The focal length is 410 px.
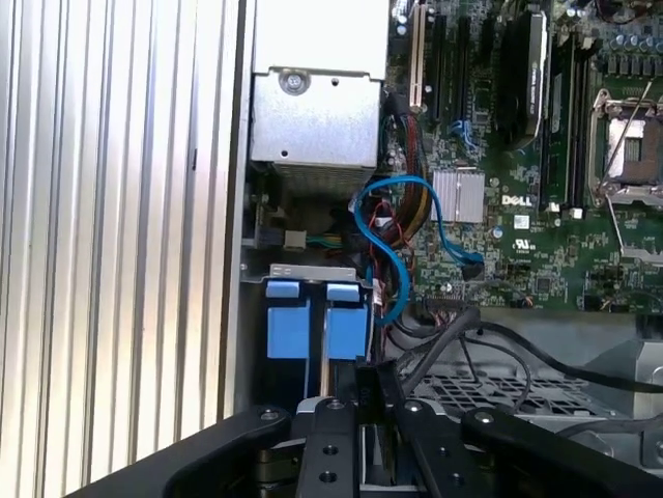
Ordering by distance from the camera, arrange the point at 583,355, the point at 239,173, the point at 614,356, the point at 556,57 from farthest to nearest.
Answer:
the point at 583,355
the point at 556,57
the point at 614,356
the point at 239,173

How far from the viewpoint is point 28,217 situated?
1.148ft

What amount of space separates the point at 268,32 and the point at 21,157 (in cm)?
28.3

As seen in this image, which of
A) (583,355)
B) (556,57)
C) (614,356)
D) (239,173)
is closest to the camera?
(239,173)

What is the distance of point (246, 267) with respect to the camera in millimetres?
214

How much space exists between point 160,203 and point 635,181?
0.42m

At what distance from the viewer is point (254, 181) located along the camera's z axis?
0.722 ft

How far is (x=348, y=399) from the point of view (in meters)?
0.12

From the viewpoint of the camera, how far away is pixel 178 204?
0.36 meters

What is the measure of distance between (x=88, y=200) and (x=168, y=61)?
14.0 cm

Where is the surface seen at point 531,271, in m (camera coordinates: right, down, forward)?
(0.175, 0.015, 0.354)

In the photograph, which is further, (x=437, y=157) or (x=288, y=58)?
(x=437, y=157)

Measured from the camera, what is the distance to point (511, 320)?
0.36m

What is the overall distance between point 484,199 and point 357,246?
13.1cm

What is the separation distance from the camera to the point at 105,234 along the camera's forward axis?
35.4 cm

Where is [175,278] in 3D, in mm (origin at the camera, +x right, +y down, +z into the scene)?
(-136, 21, 359)

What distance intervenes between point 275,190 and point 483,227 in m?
0.20

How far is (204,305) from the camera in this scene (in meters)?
0.36

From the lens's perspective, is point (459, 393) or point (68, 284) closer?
point (459, 393)

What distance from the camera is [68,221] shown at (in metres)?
0.35

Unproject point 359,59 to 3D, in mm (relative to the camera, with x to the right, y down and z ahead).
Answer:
(14, -95, 200)

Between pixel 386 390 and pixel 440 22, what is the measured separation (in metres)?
0.33

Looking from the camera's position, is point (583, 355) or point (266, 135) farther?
point (583, 355)
